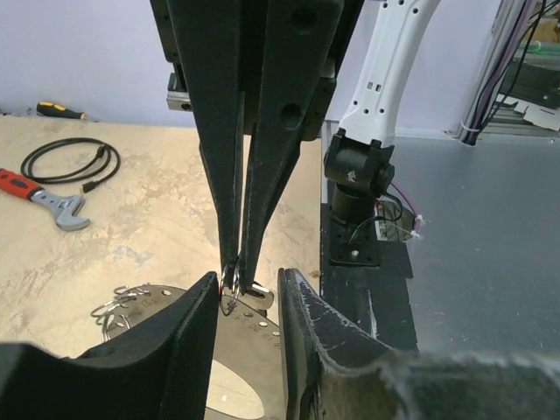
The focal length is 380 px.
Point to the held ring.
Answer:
[229,283]

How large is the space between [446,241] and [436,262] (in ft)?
0.165

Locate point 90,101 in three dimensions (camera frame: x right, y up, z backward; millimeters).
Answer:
(-419, 241, -821)

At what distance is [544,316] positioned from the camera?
46.5cm

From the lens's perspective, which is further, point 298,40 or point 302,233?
point 302,233

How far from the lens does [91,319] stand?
44.4cm

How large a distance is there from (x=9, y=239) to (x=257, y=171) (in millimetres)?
553

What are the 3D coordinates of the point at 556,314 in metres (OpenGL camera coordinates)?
(0.343, -0.130, -0.467)

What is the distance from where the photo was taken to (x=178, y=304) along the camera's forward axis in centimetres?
10.0

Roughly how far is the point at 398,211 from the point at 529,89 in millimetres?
626

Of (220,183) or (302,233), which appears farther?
(302,233)

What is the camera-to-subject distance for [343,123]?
0.475m

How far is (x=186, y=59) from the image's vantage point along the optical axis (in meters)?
0.118

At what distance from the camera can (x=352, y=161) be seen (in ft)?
1.556

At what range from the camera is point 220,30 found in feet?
0.366

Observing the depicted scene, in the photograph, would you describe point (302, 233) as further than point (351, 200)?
Yes

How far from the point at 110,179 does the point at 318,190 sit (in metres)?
0.357

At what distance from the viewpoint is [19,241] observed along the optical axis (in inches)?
20.85
